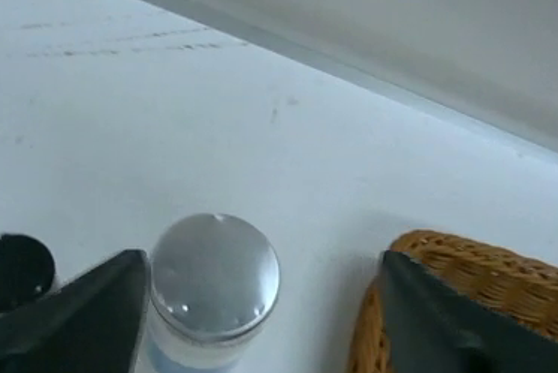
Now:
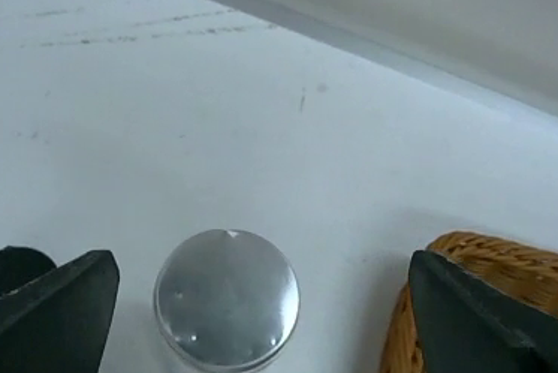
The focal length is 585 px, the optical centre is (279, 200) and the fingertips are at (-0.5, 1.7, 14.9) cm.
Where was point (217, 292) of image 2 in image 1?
[206, 268]
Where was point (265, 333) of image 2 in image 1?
[249, 304]
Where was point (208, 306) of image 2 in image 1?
[198, 280]
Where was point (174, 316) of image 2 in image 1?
[167, 289]
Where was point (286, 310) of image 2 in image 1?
[268, 285]
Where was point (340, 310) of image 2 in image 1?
[311, 305]
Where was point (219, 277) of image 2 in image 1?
[208, 255]
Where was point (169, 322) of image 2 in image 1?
[163, 295]
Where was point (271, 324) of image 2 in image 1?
[255, 296]
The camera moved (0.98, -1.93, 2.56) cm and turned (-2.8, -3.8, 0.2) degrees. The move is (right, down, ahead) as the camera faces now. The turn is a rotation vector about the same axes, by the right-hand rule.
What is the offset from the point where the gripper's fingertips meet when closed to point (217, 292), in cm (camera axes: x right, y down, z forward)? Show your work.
Match in image 1: (206, 268)
Lens distortion: small
Without the rotation = (206, 268) rotated by (2.8, 3.8, -0.2) degrees = (246, 239)
Parallax in y = 239 - 292 = -53 px
Pixels from centre = 239 - 200 = 39 px
Depth = (focal length · move down - pixels from centre · move ahead) / parallax = (585 · (-1.93) - 39 · 2.56) / (-53) = (-1129.05 - 99.84) / (-53) = -1228.89 / (-53) = 23.2 cm
Right of the camera = (x - centre x) · depth / focal length = (217 - 279) · 23.2 / 585 = -2.5 cm
Down from the camera = (y - centre y) · depth / focal length = (292 - 200) · 23.2 / 585 = 3.6 cm
Offset = (right, down, depth) - fingertips = (-2.5, 3.6, 23.2) - (-0.5, 1.7, 14.9) = (-2.0, 1.9, 8.3) cm
Is that point where the fingertips would close? no
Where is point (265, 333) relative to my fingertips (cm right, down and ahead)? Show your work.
Match in image 1: (249, 304)
Lens distortion: small
Without the rotation = (249, 304) rotated by (2.8, 3.8, -0.2) degrees = (288, 275)
Parallax in y = 275 - 333 = -58 px
Pixels from centre = 275 - 200 = 75 px
Depth = (focal length · move down - pixels from centre · move ahead) / parallax = (585 · (-1.93) - 75 · 2.56) / (-58) = (-1129.05 - 192) / (-58) = -1321.05 / (-58) = 22.8 cm
Right of the camera = (x - centre x) · depth / focal length = (265 - 279) · 22.8 / 585 = -0.5 cm
Down from the camera = (y - centre y) · depth / focal length = (333 - 200) · 22.8 / 585 = 5.2 cm
Offset = (right, down, depth) - fingertips = (-0.5, 5.2, 22.8) - (-0.5, 1.7, 14.9) = (0.0, 3.5, 7.9) cm
Is that point where the fingertips would close? no
